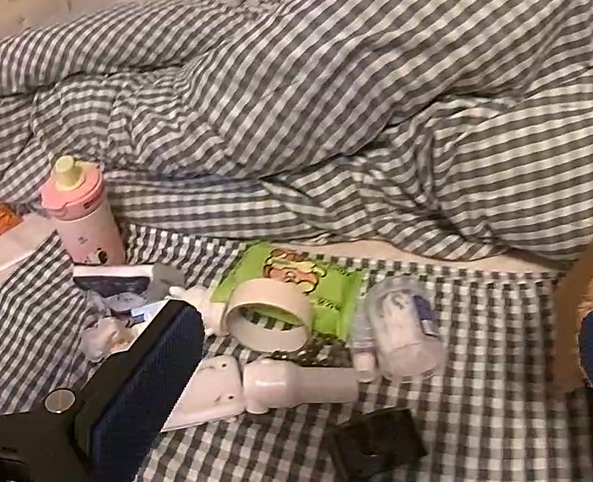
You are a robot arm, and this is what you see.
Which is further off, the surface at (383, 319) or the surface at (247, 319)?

surface at (247, 319)

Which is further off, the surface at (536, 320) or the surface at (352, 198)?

surface at (352, 198)

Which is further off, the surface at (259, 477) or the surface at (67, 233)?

surface at (67, 233)

